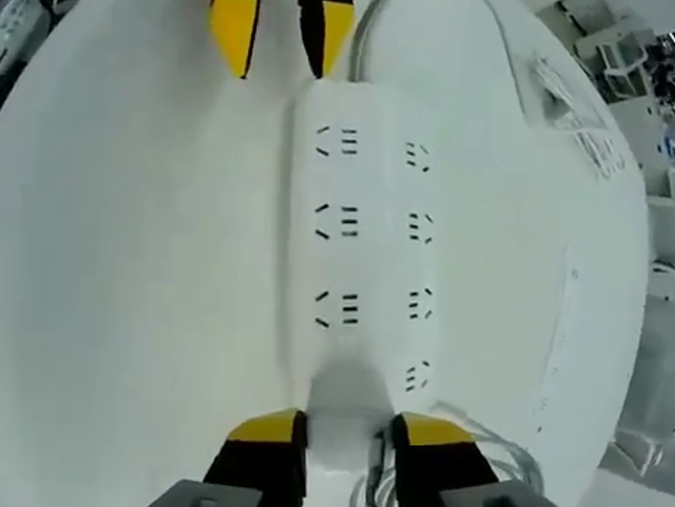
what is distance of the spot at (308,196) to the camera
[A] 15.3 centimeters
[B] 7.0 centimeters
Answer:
[A] 15.3 centimeters
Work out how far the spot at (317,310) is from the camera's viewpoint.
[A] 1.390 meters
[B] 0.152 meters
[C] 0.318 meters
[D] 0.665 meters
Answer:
[B] 0.152 meters
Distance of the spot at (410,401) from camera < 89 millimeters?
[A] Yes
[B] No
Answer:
[B] No
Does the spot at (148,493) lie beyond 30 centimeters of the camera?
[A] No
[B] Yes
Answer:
[A] No
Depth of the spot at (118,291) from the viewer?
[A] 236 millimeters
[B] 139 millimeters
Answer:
[B] 139 millimeters
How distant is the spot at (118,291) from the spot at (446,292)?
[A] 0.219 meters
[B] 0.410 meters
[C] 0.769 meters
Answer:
[A] 0.219 meters
